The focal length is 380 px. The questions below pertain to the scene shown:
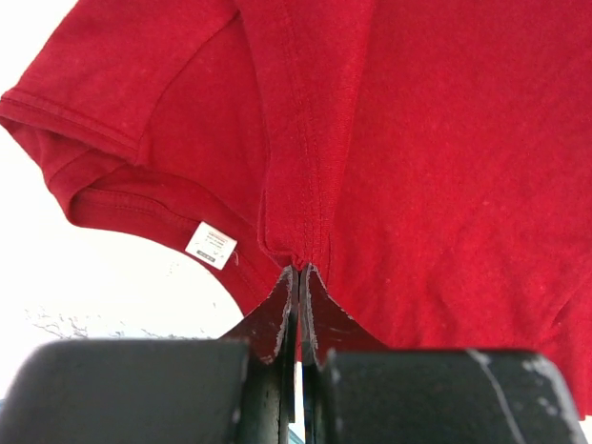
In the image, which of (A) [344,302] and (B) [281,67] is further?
(A) [344,302]

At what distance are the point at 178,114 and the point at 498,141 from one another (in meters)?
0.20

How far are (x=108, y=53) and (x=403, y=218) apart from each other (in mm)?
203

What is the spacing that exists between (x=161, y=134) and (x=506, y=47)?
215 mm

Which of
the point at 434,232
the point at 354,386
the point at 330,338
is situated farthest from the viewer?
the point at 434,232

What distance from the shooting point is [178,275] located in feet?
0.81

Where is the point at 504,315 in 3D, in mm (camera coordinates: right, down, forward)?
(137, 62, 240)

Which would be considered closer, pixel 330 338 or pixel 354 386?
pixel 354 386

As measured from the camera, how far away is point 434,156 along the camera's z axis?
0.23 m

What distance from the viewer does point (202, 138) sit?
9.16 inches

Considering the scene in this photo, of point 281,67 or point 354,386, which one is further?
point 281,67

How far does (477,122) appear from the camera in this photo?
225mm

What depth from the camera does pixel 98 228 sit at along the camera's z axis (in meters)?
0.24

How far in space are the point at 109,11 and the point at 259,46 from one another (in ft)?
0.30

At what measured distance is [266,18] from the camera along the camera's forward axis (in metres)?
0.21

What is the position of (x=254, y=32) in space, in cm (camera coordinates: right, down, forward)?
(-2.4, -10.7, 21.2)

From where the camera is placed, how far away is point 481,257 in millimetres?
236

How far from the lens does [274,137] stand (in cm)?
21.2

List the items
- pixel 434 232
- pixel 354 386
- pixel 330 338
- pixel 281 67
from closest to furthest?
pixel 354 386 < pixel 330 338 < pixel 281 67 < pixel 434 232

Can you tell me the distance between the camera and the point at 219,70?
22.6 centimetres

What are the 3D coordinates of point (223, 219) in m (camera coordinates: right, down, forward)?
(-0.046, -0.001, 0.238)

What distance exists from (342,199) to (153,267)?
0.430 feet

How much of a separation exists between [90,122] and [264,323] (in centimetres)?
19.0
